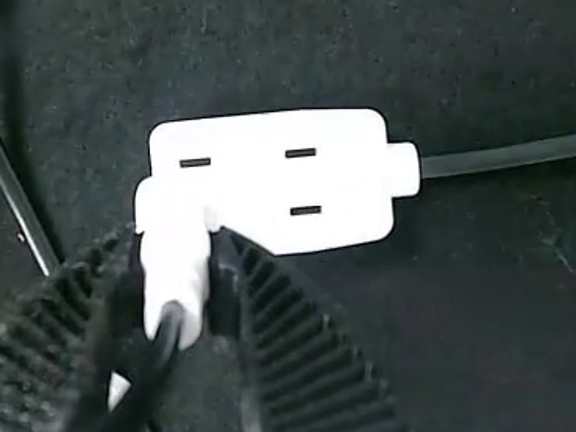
What's the camera-distance offset of the spot at pixel (328, 254) beyond the white plug at (174, 247)?
Options: 2.6 centimeters | 4.1 centimeters | 1.0 centimeters | 1.6 centimeters
4.1 centimeters
how far away is the spot at pixel (72, 92) from the camera in this shot
Options: 5.2 centimeters | 9.1 centimeters | 16.1 centimeters | 28.4 centimeters
16.1 centimeters
The outlet socket at (311, 177) is how far from the camera?
Options: 28.9 centimeters | 58.8 centimeters | 14.2 centimeters
14.2 centimeters
